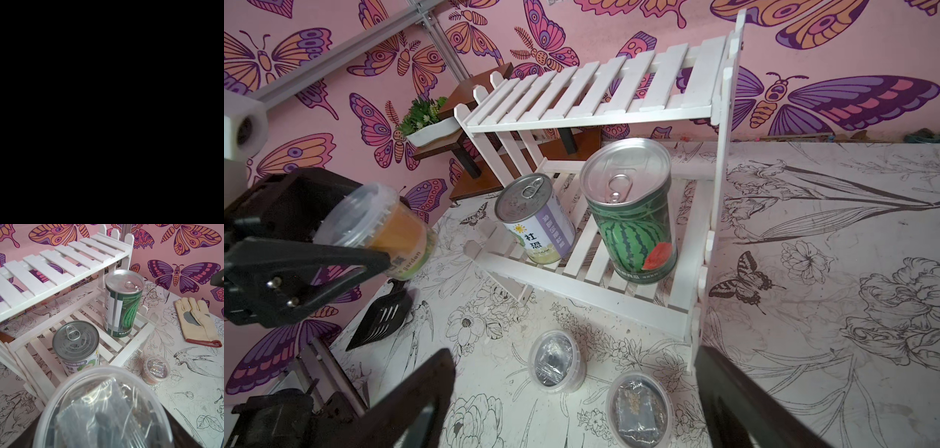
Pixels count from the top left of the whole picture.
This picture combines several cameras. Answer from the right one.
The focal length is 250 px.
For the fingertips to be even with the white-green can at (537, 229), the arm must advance 7.3 inches.
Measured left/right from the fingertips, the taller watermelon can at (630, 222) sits 1.6 inches to the right.
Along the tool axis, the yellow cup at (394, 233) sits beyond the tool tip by 4.6 inches.
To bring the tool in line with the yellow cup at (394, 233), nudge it left.
